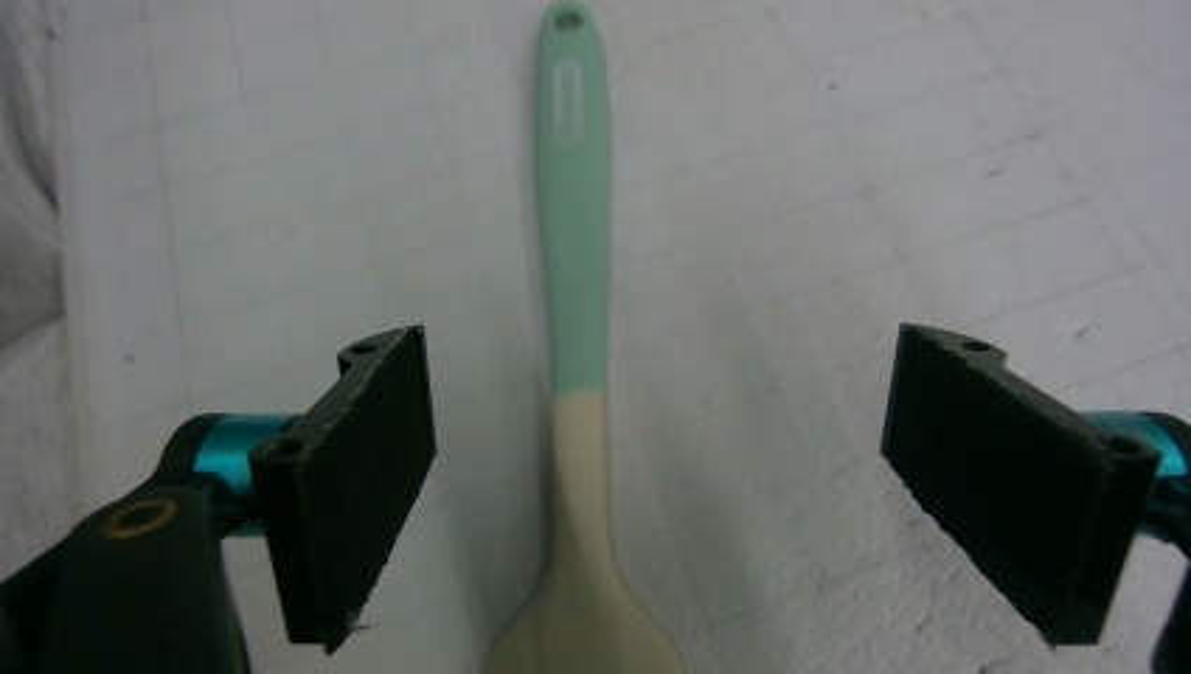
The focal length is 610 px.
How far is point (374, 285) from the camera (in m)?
0.15
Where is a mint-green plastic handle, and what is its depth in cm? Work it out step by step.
Position in the image: (571, 136)
Edges: (537, 199), (608, 199)
Apparent span = 608 - 537 = 71 px
Physical span: about 1.7 cm
Depth = focal length * physical span / apparent span = 610 * 1.7 / 71 = 14.6 cm
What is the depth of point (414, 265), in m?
0.15
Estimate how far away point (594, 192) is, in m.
0.15
